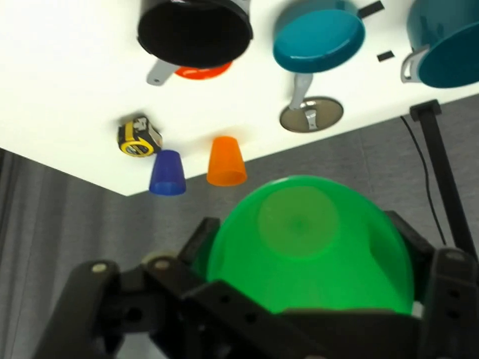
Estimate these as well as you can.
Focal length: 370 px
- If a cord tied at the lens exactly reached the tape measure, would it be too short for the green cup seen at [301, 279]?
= no
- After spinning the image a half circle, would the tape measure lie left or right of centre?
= right
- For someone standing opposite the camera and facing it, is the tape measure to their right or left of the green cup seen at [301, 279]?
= right
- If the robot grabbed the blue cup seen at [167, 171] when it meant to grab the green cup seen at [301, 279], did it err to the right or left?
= left
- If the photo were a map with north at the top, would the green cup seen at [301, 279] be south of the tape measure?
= yes
